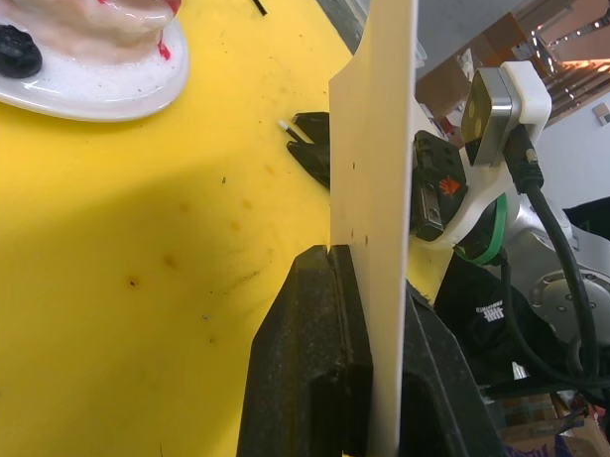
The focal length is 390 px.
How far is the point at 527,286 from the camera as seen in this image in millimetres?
268

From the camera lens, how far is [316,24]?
0.37 metres

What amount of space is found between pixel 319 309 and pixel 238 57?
0.21 meters

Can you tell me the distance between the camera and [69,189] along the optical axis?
0.397ft

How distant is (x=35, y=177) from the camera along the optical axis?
11.5 cm

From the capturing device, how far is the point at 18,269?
3.95 inches

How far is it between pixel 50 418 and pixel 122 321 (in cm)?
2.9

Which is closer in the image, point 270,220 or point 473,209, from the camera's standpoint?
point 270,220

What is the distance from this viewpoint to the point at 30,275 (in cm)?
10.2

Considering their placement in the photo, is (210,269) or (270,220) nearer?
(210,269)

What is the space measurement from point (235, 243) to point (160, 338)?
2.08 inches

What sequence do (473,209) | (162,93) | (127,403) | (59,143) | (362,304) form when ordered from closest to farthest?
(362,304) < (127,403) < (59,143) < (162,93) < (473,209)

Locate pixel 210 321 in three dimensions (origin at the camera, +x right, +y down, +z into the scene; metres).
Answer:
(-0.032, 0.032, 0.133)

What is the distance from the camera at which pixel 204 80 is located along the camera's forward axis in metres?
0.20

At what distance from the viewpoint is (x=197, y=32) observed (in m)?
0.21

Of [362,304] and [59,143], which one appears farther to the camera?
[59,143]

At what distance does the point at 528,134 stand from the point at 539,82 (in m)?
0.03

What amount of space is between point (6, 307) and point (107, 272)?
0.03 meters

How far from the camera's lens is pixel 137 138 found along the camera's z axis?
0.493 feet

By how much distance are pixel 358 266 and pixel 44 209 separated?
95mm

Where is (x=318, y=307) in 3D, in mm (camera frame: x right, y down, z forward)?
(2, 14, 66)

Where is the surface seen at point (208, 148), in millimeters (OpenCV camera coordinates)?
(-43, -36, 178)

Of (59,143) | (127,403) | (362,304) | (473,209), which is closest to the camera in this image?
(362,304)
